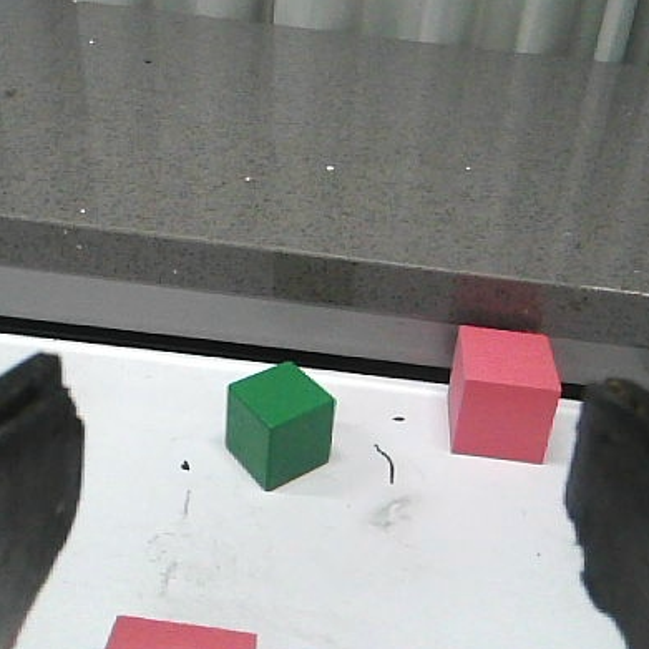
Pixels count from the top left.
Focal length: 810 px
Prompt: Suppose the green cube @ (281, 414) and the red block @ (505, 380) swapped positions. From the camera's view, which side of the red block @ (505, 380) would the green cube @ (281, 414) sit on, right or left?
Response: right

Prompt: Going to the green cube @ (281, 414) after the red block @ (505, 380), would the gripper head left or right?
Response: left

